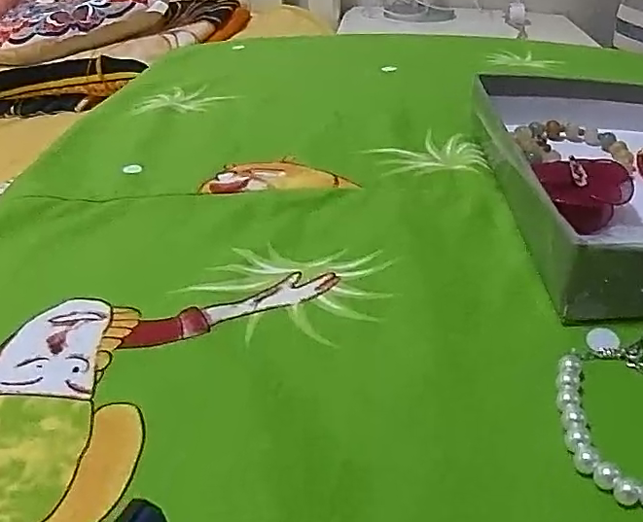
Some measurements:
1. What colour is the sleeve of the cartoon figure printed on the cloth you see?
The sleeve is dark red.
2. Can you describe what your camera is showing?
A green cloth printed with a cartoon figure and white starbursts is spread out, with an open box of jewellery and a string of white pearl-like beads on the right.
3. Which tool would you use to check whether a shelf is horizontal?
A spirit level
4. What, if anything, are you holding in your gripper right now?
Nothing that can be seen
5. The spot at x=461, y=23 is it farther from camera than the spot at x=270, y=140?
yep
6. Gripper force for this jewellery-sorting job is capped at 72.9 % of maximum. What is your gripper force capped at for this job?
72.9 % of maximum
